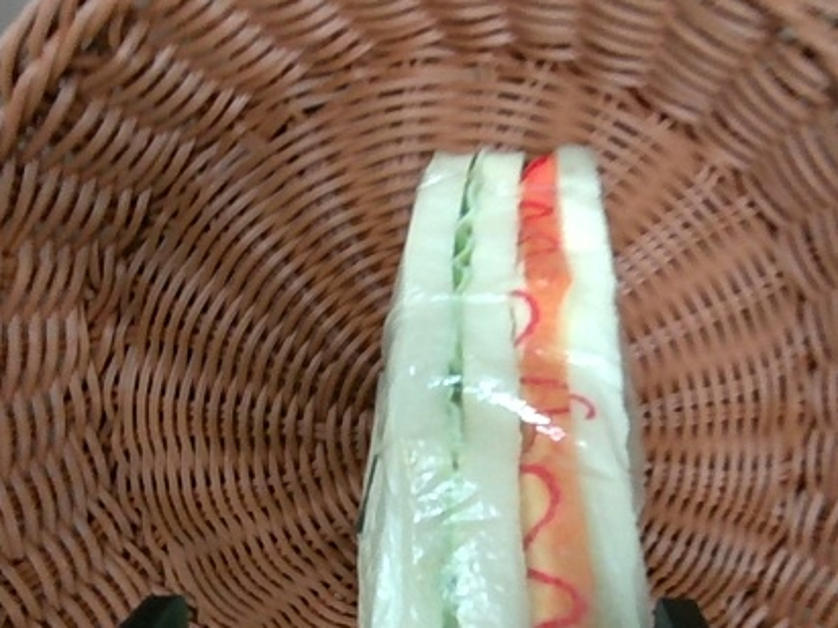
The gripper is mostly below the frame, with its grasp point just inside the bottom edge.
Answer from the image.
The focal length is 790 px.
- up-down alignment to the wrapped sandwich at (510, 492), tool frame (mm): up 28
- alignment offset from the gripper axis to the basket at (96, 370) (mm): left 108 and up 35
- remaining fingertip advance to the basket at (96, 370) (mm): 87
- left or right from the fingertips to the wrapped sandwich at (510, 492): right
